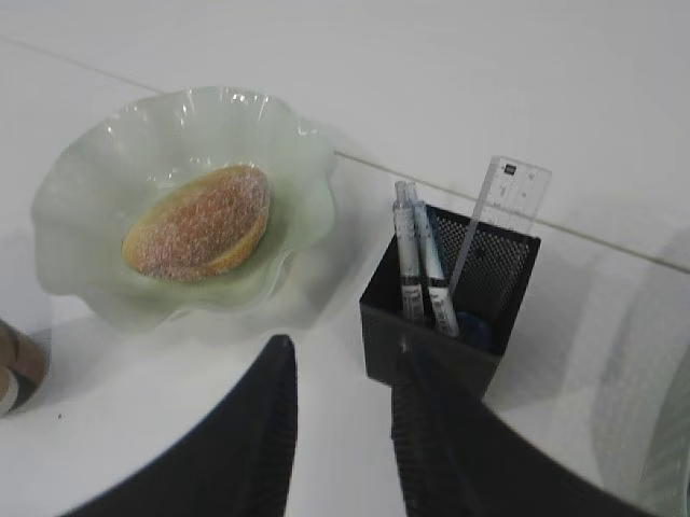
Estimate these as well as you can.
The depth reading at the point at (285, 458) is 100 mm.
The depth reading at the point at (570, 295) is 367 mm.
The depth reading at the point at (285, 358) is 102 mm.
